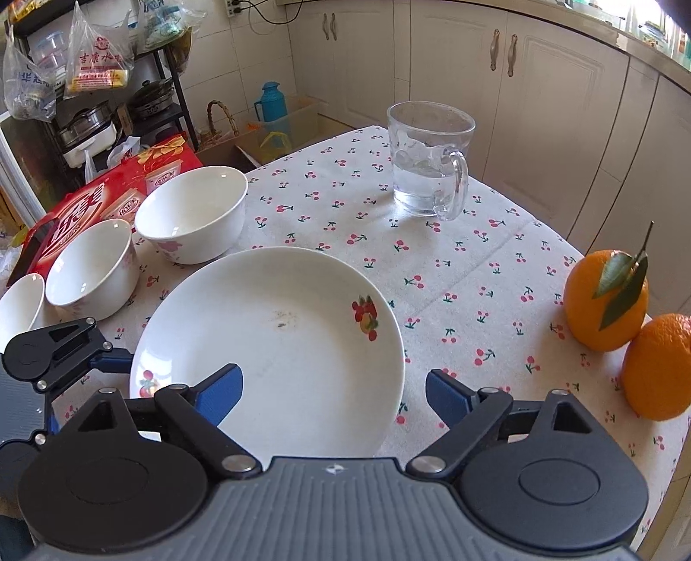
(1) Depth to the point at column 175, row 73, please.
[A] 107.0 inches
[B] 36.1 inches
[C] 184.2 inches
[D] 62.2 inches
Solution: [B] 36.1 inches
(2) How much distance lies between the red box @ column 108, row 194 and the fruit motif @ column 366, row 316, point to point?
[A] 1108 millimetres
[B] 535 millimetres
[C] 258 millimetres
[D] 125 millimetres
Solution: [B] 535 millimetres
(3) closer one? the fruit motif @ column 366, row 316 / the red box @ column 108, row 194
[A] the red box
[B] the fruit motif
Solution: [B] the fruit motif
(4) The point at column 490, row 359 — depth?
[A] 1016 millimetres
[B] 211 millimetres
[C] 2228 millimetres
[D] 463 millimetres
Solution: [B] 211 millimetres
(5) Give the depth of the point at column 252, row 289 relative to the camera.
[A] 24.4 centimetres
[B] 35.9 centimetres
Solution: [A] 24.4 centimetres
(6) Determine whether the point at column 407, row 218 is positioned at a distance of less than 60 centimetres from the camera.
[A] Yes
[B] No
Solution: [A] Yes
